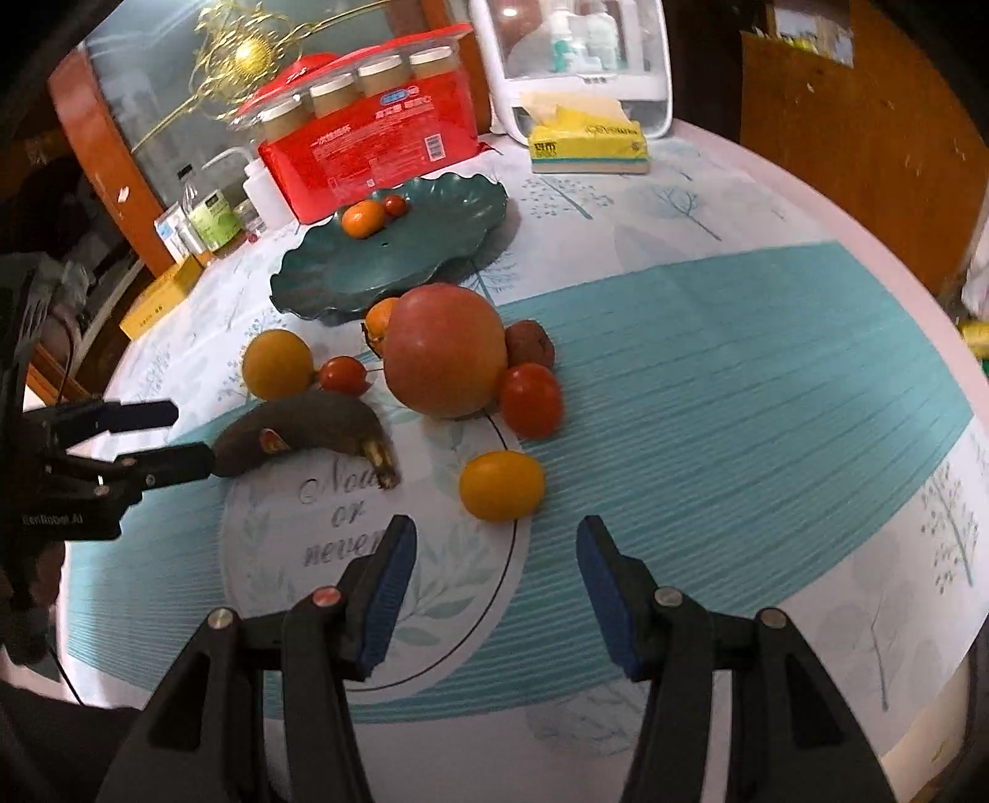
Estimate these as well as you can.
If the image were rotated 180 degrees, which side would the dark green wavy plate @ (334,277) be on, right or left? right
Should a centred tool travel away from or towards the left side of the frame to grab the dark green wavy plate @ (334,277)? towards
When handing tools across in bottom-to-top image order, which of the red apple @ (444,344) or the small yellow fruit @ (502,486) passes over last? the red apple
